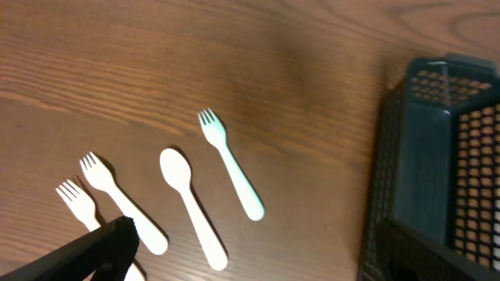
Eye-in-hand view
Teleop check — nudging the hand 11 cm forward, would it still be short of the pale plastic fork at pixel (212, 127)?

yep

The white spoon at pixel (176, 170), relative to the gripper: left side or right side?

left

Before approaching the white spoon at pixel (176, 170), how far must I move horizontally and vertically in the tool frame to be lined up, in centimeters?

left: 9.6 cm and down: 10.3 cm

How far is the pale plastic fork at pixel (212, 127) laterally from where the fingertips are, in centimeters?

left: 5.1 cm

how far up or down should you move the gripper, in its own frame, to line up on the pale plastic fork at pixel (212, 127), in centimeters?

down: 5.8 cm

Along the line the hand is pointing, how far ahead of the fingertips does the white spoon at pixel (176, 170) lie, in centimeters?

20.1 cm

